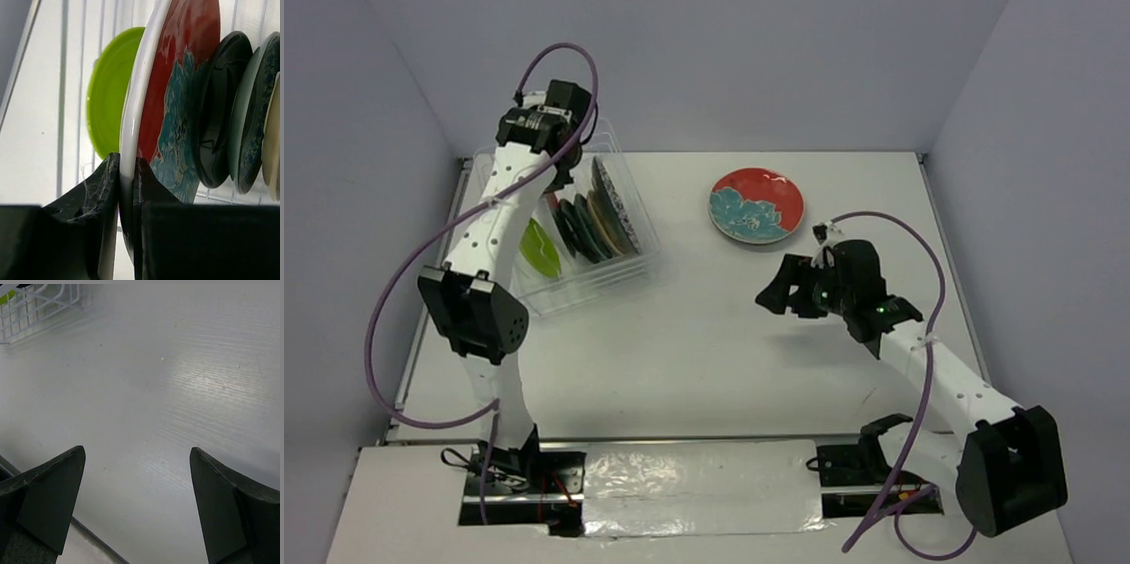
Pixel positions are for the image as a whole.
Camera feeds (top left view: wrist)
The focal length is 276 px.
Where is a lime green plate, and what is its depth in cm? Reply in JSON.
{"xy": [110, 94], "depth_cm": 26.2}
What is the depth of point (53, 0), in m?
0.40
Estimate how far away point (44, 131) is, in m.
0.43
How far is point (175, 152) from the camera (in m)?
0.18
